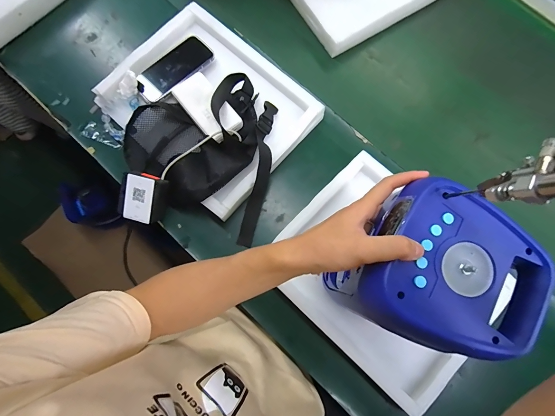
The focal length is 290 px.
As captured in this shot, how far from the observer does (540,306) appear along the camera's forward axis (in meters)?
0.283

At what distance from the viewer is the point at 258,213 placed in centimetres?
55.1

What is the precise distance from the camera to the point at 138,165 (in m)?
0.546

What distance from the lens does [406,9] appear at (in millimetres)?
628

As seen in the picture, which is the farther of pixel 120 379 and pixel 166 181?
pixel 166 181

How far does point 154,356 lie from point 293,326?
24.0cm

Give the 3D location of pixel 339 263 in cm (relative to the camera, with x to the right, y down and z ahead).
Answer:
(6.2, 5.5, 29.1)

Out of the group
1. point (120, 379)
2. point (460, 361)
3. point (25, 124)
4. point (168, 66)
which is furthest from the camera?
point (25, 124)

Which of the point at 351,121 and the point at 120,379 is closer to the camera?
the point at 120,379

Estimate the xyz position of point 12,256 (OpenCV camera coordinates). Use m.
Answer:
(-1.295, 0.235, 1.424)

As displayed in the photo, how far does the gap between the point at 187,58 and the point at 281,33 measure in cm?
23.9

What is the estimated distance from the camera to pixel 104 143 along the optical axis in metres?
0.574

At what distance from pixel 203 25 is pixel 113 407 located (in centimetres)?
65.6

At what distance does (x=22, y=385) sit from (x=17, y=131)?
151.0 centimetres

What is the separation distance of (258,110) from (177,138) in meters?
0.165

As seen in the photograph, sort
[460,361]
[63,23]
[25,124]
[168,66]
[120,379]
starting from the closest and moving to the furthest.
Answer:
[120,379] → [460,361] → [168,66] → [63,23] → [25,124]

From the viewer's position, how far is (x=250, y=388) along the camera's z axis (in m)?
0.451

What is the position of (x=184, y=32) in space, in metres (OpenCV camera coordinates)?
(-0.191, -0.360, 0.599)

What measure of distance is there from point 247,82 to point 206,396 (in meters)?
0.513

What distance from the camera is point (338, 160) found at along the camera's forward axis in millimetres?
574

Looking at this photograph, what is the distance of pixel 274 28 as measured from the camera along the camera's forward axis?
0.676 meters

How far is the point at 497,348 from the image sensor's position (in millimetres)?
273

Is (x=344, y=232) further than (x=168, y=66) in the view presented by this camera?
No
